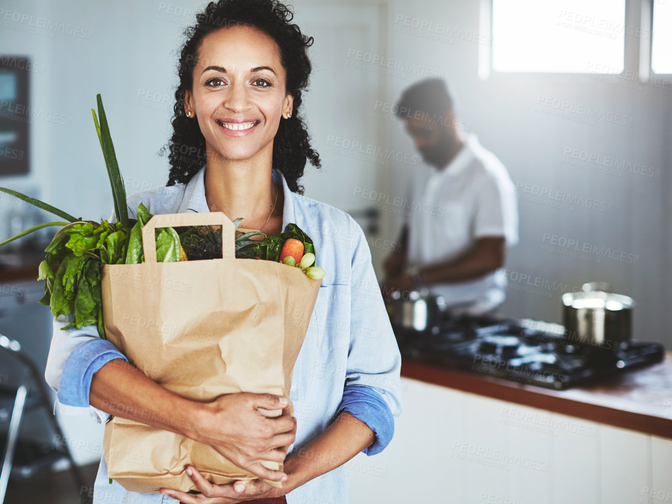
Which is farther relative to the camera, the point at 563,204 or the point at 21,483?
the point at 563,204

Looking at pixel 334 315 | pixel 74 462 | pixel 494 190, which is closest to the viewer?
pixel 334 315

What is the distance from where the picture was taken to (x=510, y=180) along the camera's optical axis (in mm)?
3862

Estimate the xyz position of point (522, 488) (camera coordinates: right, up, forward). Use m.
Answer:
(0.56, -0.71, 1.93)

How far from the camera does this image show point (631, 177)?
3.51 metres

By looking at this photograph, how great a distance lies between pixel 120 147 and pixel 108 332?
11.9 ft

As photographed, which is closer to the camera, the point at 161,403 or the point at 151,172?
the point at 161,403

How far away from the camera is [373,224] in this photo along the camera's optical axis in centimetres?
426

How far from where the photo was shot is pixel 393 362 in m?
1.20

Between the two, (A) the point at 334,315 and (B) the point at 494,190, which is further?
(B) the point at 494,190

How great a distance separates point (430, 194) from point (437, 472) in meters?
1.90

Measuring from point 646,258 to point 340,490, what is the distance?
288cm

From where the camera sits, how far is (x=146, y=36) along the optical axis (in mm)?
4283

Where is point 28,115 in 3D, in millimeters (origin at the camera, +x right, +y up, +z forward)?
(-1979, 880, 4190)

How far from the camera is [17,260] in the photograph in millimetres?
3635

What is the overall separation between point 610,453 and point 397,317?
2.75ft

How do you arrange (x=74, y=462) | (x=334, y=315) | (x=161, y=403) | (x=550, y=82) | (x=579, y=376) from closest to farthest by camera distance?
(x=161, y=403) → (x=334, y=315) → (x=579, y=376) → (x=74, y=462) → (x=550, y=82)

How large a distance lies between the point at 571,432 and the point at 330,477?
926 mm

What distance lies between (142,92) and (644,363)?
351 centimetres

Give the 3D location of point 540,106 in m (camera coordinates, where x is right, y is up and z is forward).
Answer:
(1.18, 0.85, 3.74)

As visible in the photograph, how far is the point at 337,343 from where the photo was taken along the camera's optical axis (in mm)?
1168

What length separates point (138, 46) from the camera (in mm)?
4280

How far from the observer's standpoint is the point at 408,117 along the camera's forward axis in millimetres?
3878
